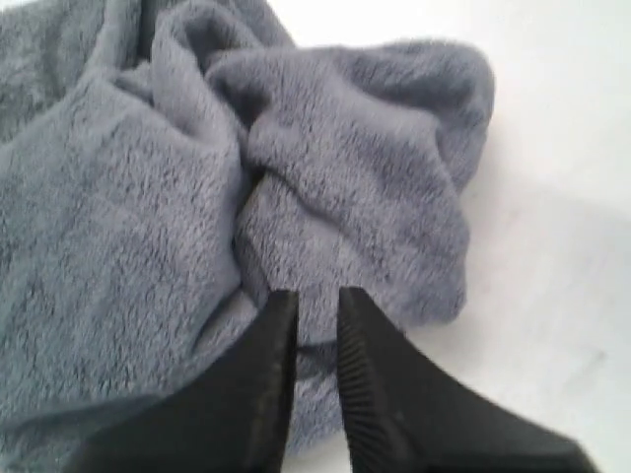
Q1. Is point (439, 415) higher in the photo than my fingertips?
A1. No.

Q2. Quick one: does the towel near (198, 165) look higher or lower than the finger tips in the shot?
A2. The towel near (198, 165) is higher in the shot.

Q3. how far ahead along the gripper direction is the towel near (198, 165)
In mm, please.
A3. 84 mm along the approach axis.

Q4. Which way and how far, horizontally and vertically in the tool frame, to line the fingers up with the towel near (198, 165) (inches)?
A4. Shift 1.8 in to the left and 0.9 in up.

